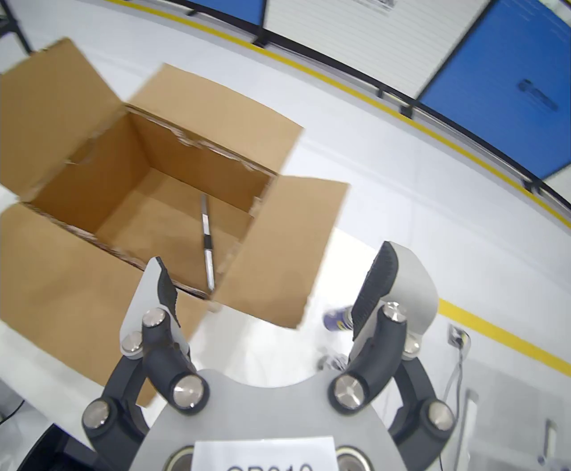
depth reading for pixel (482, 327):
45.1 in
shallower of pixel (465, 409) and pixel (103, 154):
pixel (103, 154)
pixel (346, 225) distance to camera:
49.4 in
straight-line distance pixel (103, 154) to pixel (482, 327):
70.2 in
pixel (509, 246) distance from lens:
57.2 in
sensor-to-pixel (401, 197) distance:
56.4 in
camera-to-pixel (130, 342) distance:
3.0 in
